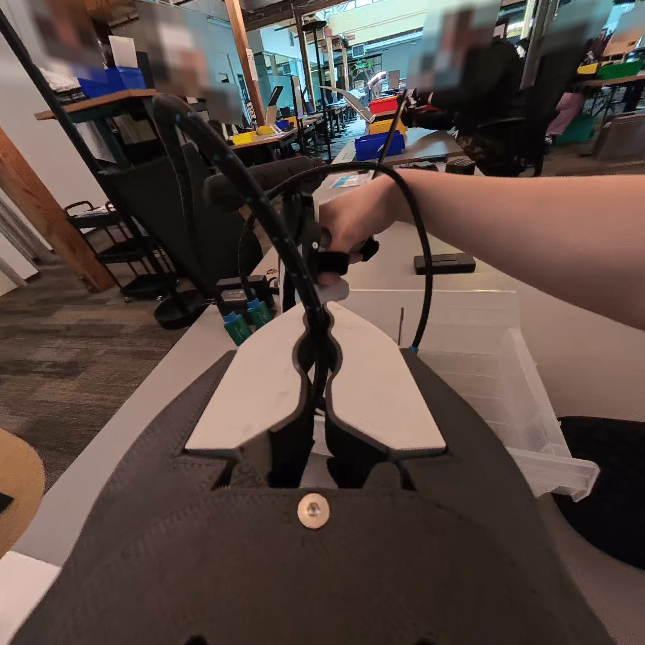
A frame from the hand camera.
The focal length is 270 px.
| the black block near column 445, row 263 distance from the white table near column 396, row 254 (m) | 0.14 |
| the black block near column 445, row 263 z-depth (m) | 0.63 |
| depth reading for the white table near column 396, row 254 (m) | 0.72 |
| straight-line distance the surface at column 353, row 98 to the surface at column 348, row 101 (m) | 0.08 |
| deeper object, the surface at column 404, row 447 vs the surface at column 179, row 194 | surface at column 179, row 194 |
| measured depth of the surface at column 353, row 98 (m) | 1.77 |
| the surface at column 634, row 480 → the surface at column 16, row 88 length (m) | 5.85 |
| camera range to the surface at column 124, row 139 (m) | 2.37 |
